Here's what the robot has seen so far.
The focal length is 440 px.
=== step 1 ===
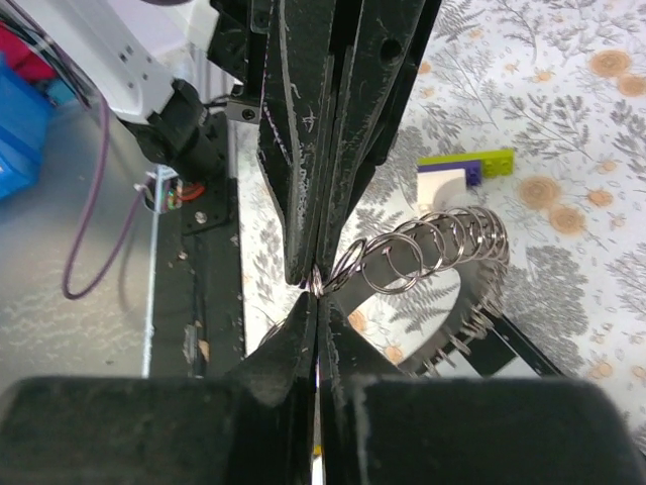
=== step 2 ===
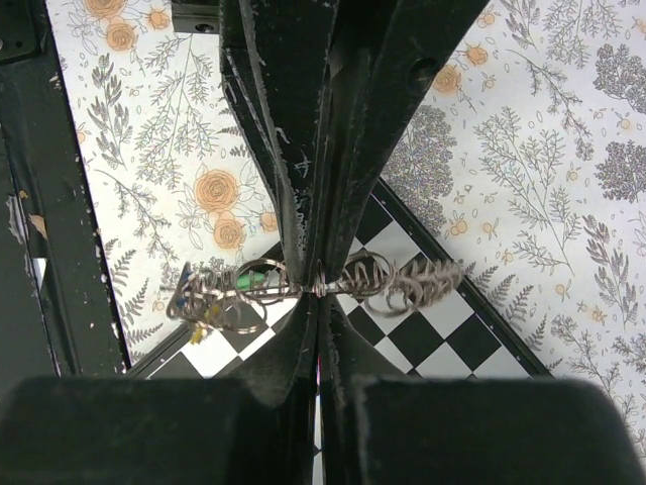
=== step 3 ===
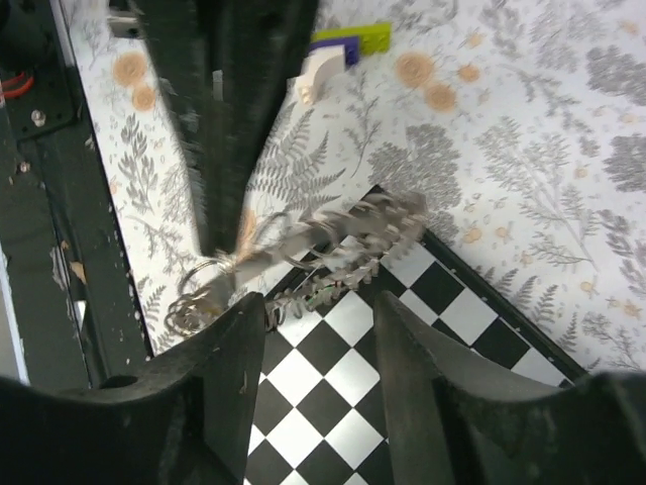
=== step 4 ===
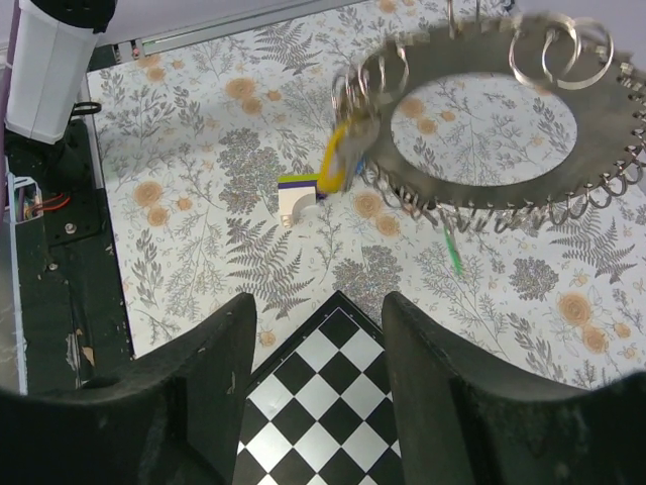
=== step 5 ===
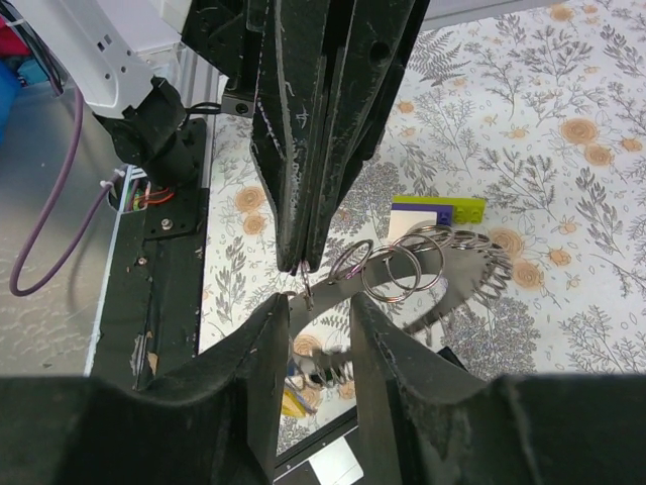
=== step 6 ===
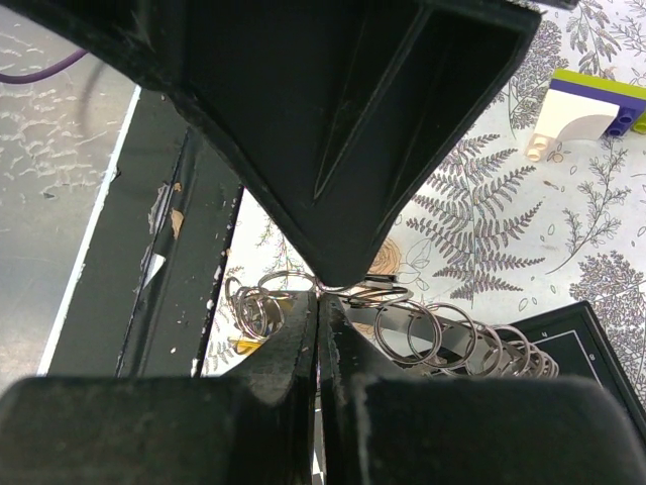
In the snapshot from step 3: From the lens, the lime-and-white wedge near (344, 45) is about 42.1cm away.
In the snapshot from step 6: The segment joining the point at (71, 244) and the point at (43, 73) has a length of 19.8cm.
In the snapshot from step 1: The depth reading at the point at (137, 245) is 59.2cm.
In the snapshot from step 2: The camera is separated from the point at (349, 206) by 13.0cm.
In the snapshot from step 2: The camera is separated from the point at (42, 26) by 41.0cm.
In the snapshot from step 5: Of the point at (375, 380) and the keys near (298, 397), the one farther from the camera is the keys near (298, 397).
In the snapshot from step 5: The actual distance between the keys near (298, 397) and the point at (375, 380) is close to 35.8cm.
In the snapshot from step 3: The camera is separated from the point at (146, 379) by 7.5cm.
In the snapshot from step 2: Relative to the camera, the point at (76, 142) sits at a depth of 40.4cm.
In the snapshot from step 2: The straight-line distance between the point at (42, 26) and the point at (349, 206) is 43.7cm.
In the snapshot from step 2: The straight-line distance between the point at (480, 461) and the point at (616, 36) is 52.2cm.
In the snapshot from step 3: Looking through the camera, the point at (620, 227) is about 40.1cm away.
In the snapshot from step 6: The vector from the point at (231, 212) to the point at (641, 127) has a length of 31.8cm.
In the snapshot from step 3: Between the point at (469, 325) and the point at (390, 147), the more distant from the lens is the point at (390, 147).
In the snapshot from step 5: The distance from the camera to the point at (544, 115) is 53.6cm.
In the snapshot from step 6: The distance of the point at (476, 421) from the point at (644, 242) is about 34.4cm.
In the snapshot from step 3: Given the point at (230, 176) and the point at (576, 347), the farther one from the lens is the point at (576, 347).
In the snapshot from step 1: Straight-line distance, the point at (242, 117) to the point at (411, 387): 18.9cm.
